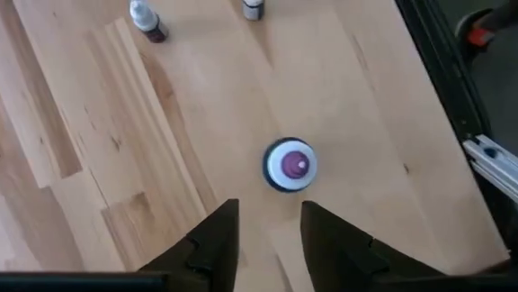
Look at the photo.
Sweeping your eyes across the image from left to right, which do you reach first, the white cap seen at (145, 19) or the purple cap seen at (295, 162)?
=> the white cap
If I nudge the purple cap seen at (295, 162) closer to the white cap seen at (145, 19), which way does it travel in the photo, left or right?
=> left
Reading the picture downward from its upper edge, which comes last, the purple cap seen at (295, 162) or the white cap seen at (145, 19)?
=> the purple cap
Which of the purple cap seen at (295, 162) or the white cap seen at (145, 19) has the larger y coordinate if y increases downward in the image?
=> the purple cap
